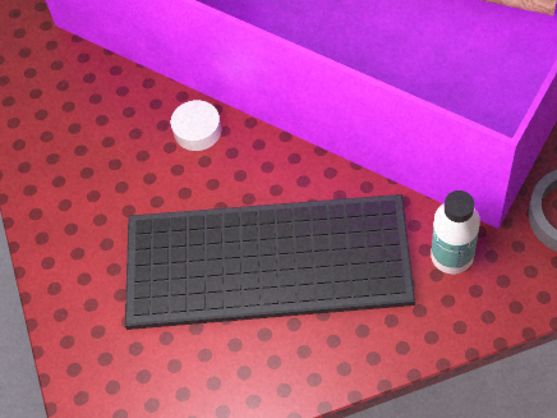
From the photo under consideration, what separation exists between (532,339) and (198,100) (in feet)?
1.57

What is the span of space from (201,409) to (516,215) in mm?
398

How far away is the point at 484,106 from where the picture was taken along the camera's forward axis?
4.098 ft

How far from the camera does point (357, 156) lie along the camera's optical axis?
1.21 metres

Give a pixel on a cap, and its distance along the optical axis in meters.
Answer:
(196, 125), 1.243 meters

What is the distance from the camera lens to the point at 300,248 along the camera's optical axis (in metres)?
1.16

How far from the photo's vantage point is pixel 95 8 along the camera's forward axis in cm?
126.3

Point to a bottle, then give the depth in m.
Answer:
(455, 233), 1.078 m

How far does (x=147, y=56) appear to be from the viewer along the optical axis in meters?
1.29

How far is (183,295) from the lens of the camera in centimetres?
115.0

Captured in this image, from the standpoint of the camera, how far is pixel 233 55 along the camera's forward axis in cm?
117.9

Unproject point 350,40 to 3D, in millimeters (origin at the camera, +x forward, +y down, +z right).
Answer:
(1310, -206, 87)

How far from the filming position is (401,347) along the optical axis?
111.7cm

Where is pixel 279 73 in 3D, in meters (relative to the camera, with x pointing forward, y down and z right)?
(1.157, -0.145, 0.001)
